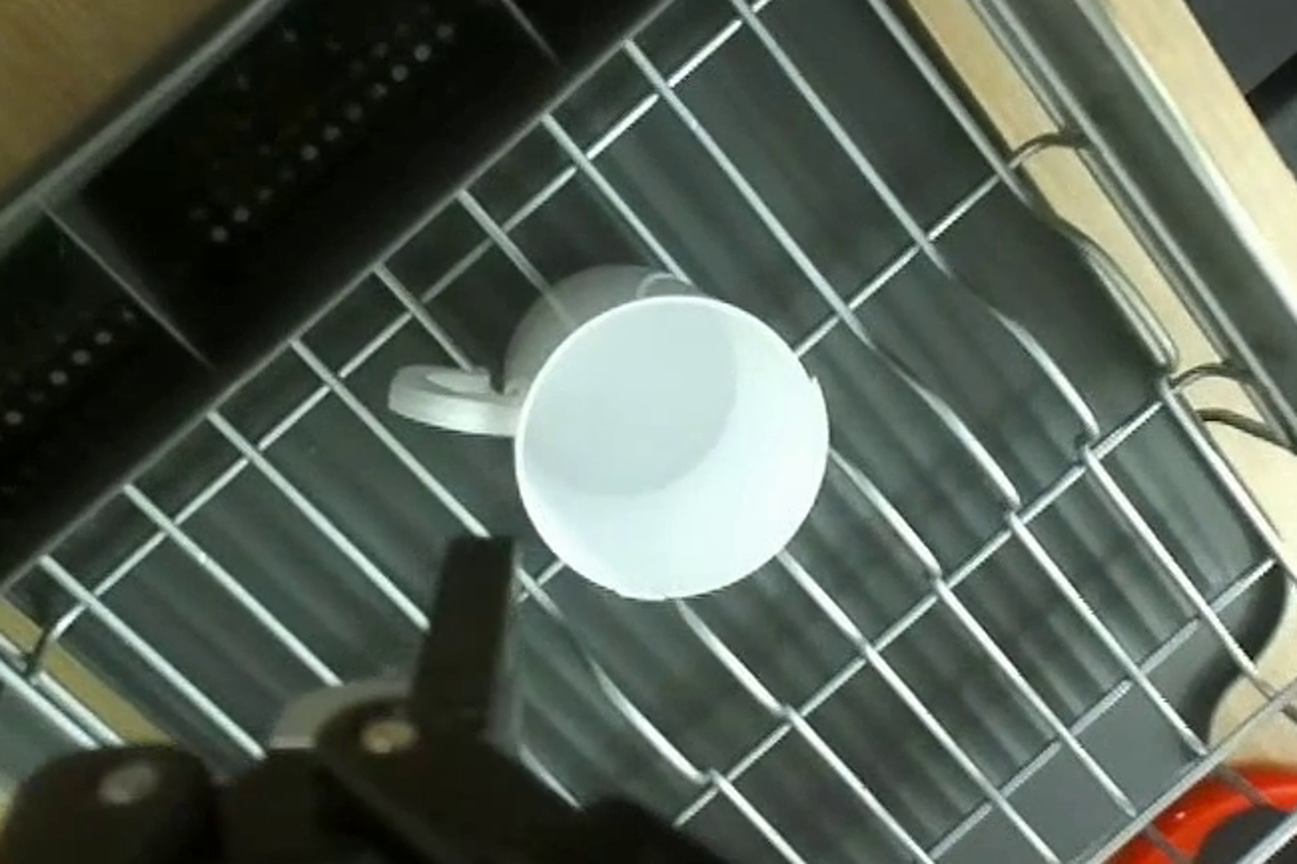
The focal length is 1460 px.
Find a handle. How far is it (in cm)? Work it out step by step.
Pixel: (443, 396)
Opposite edges: (389, 388), (519, 410)
Span in the image = √((519 − 389)² + (410 − 388)²) = 132 px
Physical span ≈ 3.1 cm
Depth = focal length × physical span ÷ span in the image = 1460 × 3.1 ÷ 132 = 34.3 cm
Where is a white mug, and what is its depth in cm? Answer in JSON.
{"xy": [657, 412], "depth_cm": 34.7}
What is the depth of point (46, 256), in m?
0.384
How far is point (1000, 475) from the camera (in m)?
0.462
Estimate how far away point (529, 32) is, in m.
0.301
